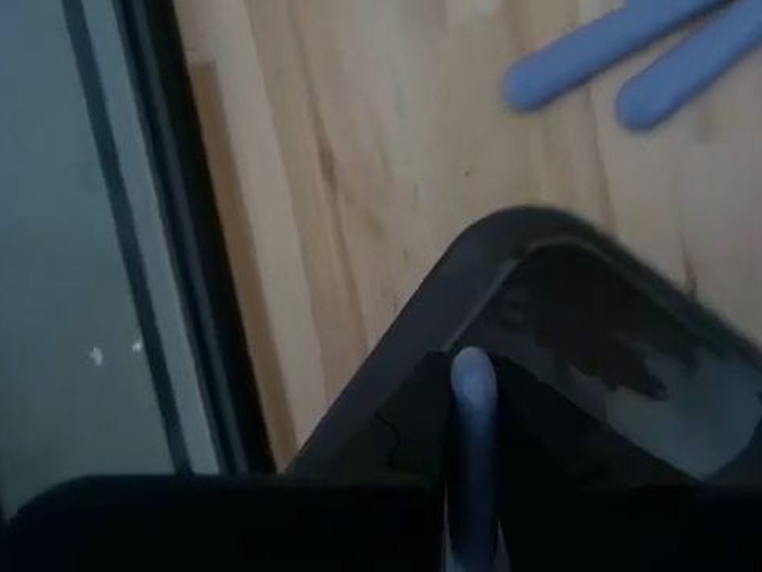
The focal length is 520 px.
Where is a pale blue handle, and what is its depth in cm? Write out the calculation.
Pixel: (654, 94)
Opposite edges: (697, 34), (725, 70)
Size in the image = √((725 − 697)² + (70 − 34)²) = 46 px
Physical size ≈ 1.6 cm
Distance = focal length × physical size ÷ size in the image = 520 × 1.6 ÷ 46 = 18.1 cm
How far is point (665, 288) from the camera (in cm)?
18.8
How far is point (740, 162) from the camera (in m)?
0.18
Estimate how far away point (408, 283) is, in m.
0.23
